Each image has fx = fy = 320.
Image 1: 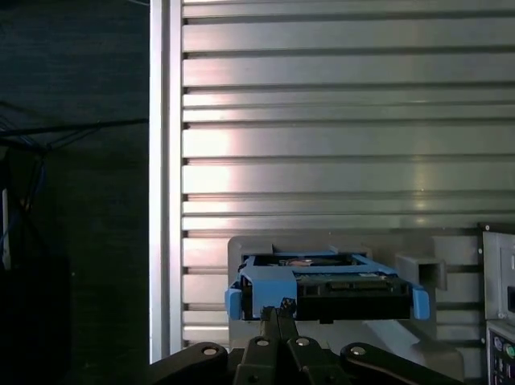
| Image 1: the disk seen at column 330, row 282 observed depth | 0.194 meters |
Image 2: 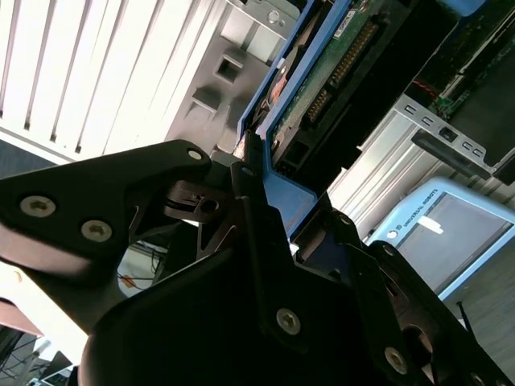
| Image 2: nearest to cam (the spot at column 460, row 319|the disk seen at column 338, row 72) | the disk seen at column 338, row 72 |
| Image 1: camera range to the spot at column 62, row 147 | 1.192 meters |
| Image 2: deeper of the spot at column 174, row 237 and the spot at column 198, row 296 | the spot at column 174, row 237 |
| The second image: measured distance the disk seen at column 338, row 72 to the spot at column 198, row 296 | 0.096 meters |
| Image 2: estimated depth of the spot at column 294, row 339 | 0.063 meters |
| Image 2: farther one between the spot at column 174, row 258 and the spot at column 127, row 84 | the spot at column 174, row 258 |
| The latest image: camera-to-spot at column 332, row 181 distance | 0.138 meters |
